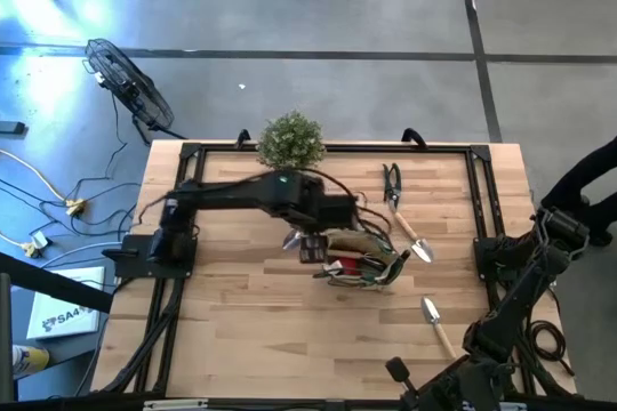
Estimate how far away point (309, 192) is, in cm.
63.7
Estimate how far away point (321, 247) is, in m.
0.740
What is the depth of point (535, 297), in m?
0.618
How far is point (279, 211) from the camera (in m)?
0.590
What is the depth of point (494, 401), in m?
0.535
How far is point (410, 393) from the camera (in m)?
0.622
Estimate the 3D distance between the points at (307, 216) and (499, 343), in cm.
39.5
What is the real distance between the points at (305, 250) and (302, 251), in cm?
0.8
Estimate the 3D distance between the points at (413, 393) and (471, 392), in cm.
12.7
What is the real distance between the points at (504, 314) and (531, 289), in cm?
6.3
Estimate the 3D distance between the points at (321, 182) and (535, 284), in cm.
43.9
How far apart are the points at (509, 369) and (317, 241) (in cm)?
40.9
